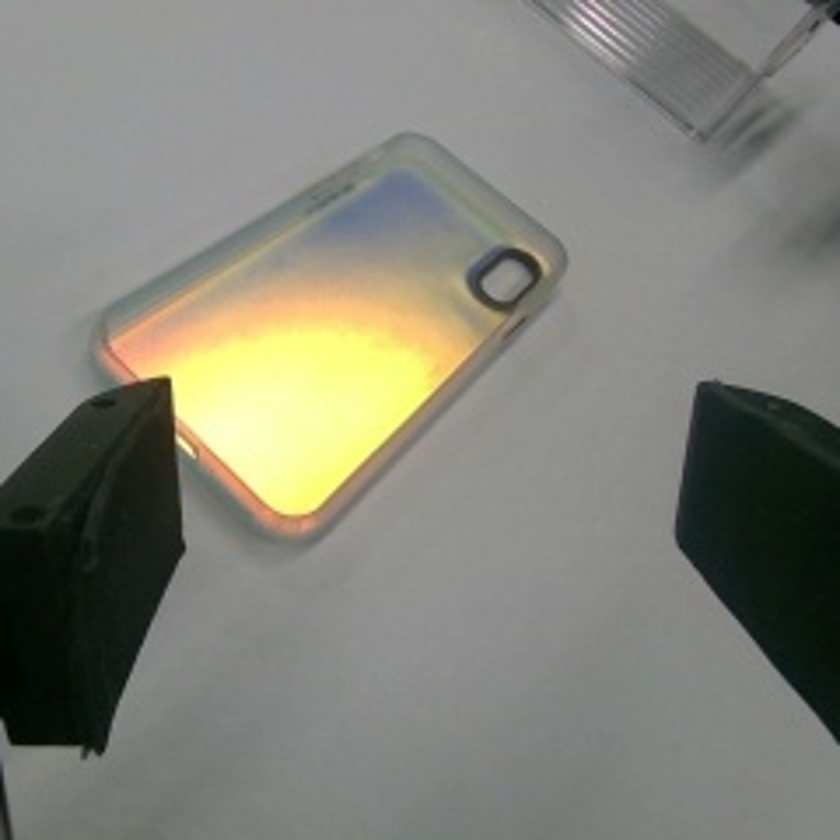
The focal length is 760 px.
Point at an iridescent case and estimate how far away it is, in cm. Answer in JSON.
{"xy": [320, 330], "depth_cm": 21.6}
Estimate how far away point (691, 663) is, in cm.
20.3
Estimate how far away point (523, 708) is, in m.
0.180
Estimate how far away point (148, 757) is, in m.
0.149
